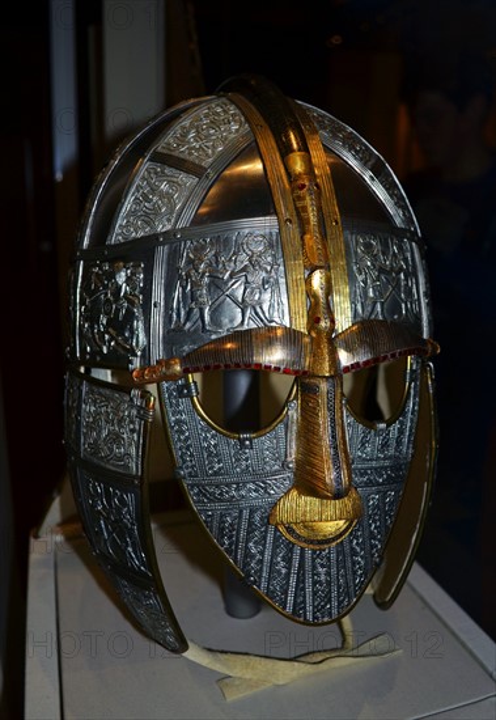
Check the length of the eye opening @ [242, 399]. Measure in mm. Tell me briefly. The longest side of the eye opening @ [242, 399] is approximately 60 mm.
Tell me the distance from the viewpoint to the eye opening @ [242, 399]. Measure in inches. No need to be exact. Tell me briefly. The estimated depth of the eye opening @ [242, 399] from the camera is 24 in.
